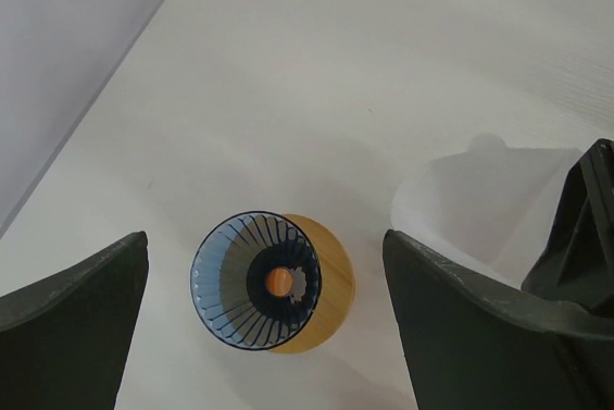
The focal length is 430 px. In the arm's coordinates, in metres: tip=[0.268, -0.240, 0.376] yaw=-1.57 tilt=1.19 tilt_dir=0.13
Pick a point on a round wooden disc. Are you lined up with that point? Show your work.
Round wooden disc: at (331, 276)
Spot straight below the gripper: (349, 284)
Gap right in the picture ≈ -0.014 m
Gap up in the picture ≈ 0.007 m
Picture right, in the arm's axes = (cos(yaw), sin(yaw)) = (cos(-1.57), sin(-1.57)) = (0.001, -1.000)
Picture up, in the arm's axes = (-sin(yaw), cos(yaw)) = (1.000, 0.001)
Move = gap right * picture right + gap up * picture up = -0.014 * (0.001, -1.000) + 0.007 * (1.000, 0.001) = (0.007, 0.014) m
Target = tip + move = (0.268, -0.240) + (0.007, 0.014) = (0.275, -0.226) m
Length of the move = sqrt(0.007^2 + 0.014^2) = 0.016 m
Lined up (within 0.02 m)? 0.016 < 0.02, so yes
